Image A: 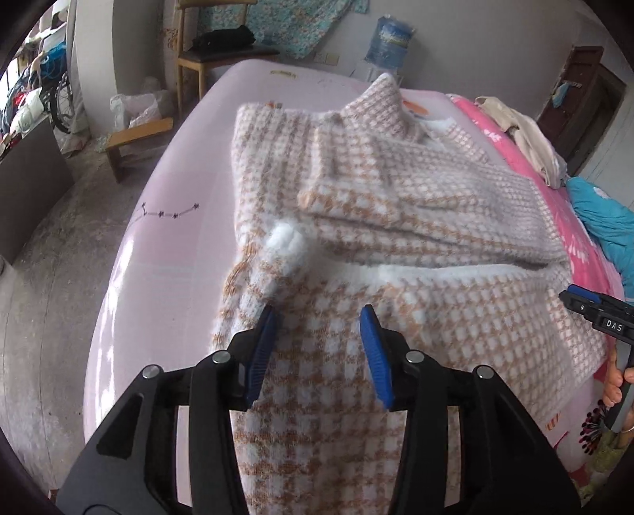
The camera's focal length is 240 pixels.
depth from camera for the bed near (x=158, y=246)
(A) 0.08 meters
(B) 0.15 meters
B
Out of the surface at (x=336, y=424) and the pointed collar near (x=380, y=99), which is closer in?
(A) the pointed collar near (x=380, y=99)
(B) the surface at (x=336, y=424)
B
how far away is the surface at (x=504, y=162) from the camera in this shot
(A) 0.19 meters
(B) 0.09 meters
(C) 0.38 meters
C
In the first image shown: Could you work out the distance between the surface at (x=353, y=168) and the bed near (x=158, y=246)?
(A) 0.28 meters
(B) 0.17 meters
B
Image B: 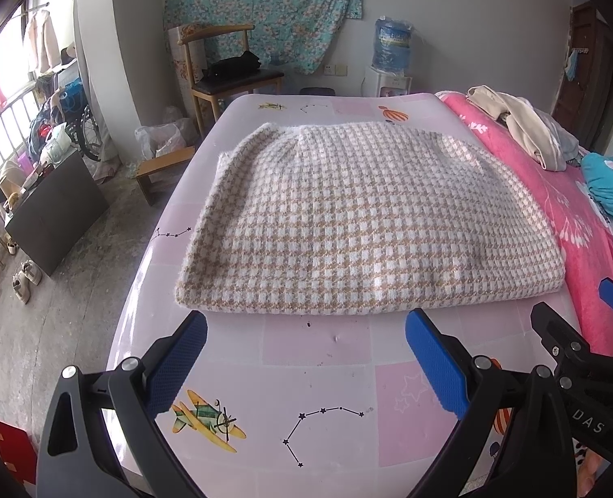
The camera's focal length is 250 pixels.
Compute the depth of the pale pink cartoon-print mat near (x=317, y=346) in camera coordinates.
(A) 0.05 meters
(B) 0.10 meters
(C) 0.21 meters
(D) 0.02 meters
C
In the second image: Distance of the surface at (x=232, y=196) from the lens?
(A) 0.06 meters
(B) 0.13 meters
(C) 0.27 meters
C
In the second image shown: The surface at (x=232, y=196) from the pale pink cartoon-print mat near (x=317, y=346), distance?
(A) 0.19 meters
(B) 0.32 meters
A
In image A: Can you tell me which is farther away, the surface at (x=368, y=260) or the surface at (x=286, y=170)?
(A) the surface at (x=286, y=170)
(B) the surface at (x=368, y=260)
A
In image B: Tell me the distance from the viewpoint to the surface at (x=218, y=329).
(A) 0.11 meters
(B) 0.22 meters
B
